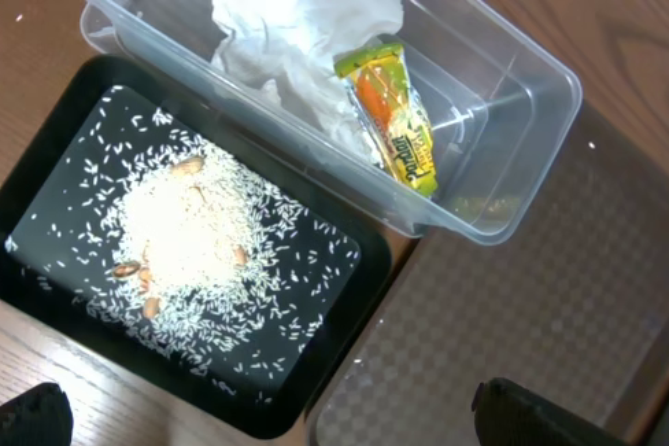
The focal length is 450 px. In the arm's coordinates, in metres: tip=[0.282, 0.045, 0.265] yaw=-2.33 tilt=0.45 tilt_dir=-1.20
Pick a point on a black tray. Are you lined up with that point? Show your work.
Black tray: at (39, 190)
Going straight down, the gripper lands at: (200, 271)
Gap right in the picture ≈ -0.121 m
Gap up in the picture ≈ 0.062 m
Picture right, in the arm's axes = (cos(yaw), sin(yaw)) = (cos(-2.33), sin(-2.33)) = (-0.688, -0.725)
Picture up, in the arm's axes = (-sin(yaw), cos(yaw)) = (0.725, -0.688)
Move = gap right · picture right + gap up · picture up = -0.121 · (-0.688, -0.725) + 0.062 · (0.725, -0.688) = (0.128, 0.045) m
Goal = tip + move = (0.282, 0.045) + (0.128, 0.045) = (0.410, 0.090) m
Length of the move = √(0.128² + 0.045²) = 0.136 m
Lined up (within 0.02 m)? 0.136 ≥ 0.02, so no
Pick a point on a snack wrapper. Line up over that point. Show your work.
Snack wrapper: at (370, 70)
Going straight down, the gripper lands at: (200, 271)
Gap right in the picture ≈ 0.121 m
Gap up in the picture ≈ 0.154 m
Picture right, in the arm's axes = (cos(yaw), sin(yaw)) = (cos(-2.33), sin(-2.33)) = (-0.688, -0.725)
Picture up, in the arm's axes = (-sin(yaw), cos(yaw)) = (0.725, -0.688)
Move = gap right · picture right + gap up · picture up = 0.121 · (-0.688, -0.725) + 0.154 · (0.725, -0.688) = (0.028, -0.194) m
Goal = tip + move = (0.282, 0.045) + (0.028, -0.194) = (0.310, -0.149) m
Length of the move = √(0.028² + (-0.194)²) = 0.196 m
Already lined up (within 0.02 m)? 0.196 ≥ 0.02, so no
